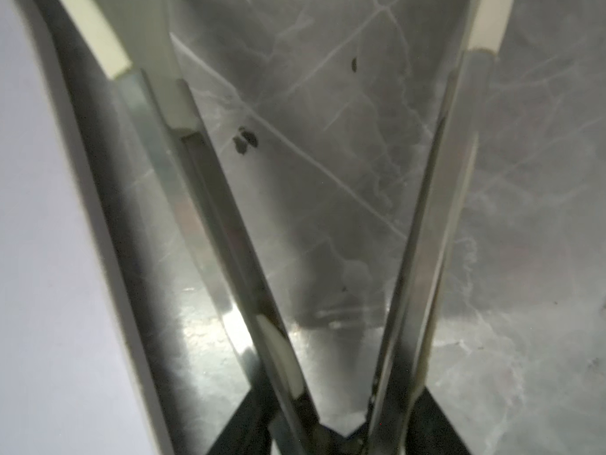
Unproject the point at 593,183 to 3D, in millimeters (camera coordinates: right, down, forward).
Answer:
(101, -14, 93)

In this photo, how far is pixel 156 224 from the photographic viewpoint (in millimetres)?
105

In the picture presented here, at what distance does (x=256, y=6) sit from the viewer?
0.283 feet

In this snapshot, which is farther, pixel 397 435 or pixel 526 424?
pixel 526 424

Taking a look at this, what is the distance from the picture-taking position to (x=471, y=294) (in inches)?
4.21

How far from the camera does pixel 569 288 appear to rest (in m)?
0.104

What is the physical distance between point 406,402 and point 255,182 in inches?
2.87

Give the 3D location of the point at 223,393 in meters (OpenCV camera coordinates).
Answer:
(-0.030, 0.061, 0.123)

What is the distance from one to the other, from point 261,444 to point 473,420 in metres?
0.097

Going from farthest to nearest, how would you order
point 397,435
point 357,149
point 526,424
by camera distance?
point 526,424 > point 357,149 > point 397,435

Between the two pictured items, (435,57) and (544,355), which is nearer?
(435,57)

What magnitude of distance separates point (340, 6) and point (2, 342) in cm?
15.5

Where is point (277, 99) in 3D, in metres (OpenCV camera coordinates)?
(-0.007, -0.037, 0.093)

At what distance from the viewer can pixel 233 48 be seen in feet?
0.294

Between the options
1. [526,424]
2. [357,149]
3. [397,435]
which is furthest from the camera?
[526,424]

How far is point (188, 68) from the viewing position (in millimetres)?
92

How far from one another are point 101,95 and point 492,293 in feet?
0.474

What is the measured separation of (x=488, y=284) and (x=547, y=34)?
0.261ft

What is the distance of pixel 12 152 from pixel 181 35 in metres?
0.061

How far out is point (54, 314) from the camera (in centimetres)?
11.4

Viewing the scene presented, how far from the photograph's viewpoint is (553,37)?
82 mm

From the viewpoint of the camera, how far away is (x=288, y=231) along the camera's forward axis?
0.104 meters
